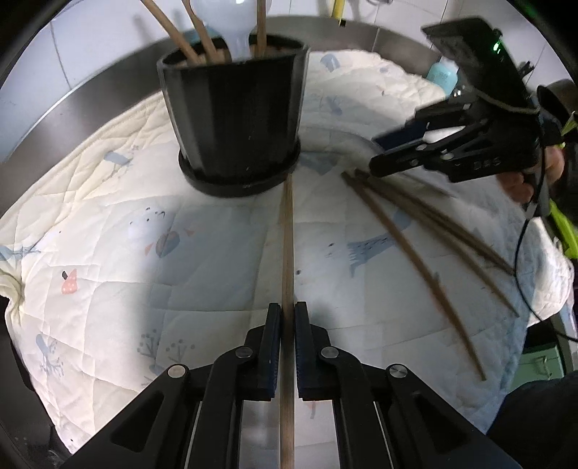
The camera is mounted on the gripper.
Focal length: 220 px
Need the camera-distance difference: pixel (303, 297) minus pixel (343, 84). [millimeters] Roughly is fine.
-130 millimetres
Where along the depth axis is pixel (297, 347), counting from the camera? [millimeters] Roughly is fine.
86 millimetres
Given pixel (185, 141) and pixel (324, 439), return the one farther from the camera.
pixel (185, 141)
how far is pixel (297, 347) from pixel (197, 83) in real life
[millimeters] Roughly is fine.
138 millimetres
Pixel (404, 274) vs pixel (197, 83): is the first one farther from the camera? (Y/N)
Y
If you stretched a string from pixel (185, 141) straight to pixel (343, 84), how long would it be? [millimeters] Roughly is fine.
284 millimetres
